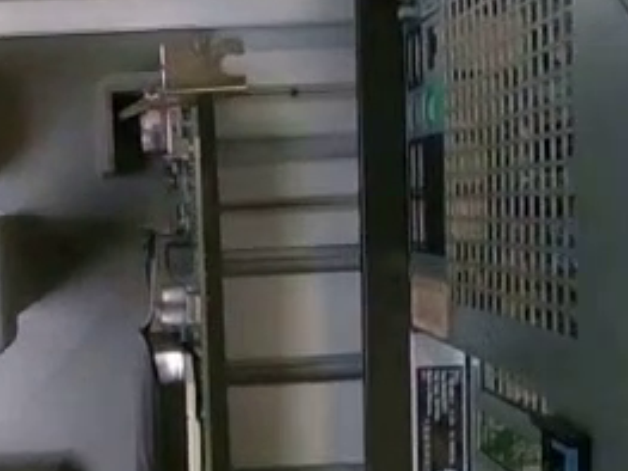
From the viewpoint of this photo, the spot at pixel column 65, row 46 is 12.7 inches away.
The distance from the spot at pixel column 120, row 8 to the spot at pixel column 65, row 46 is 1.0 inches.
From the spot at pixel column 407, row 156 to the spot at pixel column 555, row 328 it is 4.8 inches.
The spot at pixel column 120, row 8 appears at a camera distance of 13.0 inches.
